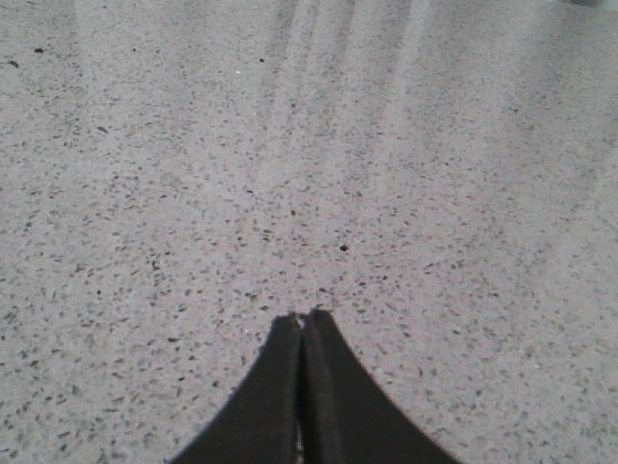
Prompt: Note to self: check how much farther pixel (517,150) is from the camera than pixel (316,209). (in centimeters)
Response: 6.2 cm

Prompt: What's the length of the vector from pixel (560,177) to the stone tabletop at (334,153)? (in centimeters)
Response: 11.4 cm

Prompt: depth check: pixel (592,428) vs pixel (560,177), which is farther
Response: Pixel (560,177)

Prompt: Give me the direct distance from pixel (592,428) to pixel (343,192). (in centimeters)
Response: 12.5 cm

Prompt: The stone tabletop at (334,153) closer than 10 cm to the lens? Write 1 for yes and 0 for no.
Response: 0

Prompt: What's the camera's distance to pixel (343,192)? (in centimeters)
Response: 23.8 cm

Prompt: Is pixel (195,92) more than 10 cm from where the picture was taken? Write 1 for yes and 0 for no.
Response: 1

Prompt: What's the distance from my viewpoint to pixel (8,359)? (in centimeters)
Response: 15.4 cm

